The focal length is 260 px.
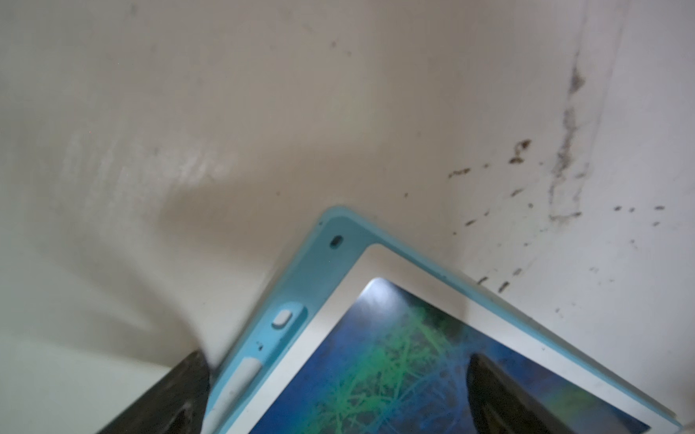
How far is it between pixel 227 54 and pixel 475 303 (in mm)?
109

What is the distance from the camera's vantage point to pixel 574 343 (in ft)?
0.417

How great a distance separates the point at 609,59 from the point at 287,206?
0.095 metres

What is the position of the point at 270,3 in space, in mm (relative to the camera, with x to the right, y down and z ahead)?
(-17, -43, 56)

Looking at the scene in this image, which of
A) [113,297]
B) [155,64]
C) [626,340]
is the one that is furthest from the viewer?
[626,340]

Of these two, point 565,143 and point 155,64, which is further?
point 565,143

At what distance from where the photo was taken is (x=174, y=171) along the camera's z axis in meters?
0.066

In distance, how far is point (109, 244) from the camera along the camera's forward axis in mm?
70

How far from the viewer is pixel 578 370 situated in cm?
12.9

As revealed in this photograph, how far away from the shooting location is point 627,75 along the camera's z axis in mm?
77

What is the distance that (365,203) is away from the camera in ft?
0.259

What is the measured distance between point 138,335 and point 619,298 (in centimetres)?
18.9

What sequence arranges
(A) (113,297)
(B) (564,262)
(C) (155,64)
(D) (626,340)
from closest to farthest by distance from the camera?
(C) (155,64) < (A) (113,297) < (B) (564,262) < (D) (626,340)

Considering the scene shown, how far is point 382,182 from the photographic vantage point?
0.077 metres

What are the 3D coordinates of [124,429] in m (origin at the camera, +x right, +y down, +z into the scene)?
(-0.053, 0.047, 0.061)

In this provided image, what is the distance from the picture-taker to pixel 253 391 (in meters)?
0.099

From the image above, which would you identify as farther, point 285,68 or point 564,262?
point 564,262

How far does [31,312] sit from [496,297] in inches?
6.08

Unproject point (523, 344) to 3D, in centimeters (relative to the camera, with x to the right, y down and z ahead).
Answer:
(7.3, 5.0, 11.3)

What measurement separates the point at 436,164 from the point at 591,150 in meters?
0.050

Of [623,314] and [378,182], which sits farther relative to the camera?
[623,314]

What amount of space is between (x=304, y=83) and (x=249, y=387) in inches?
4.05

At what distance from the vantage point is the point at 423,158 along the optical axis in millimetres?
76
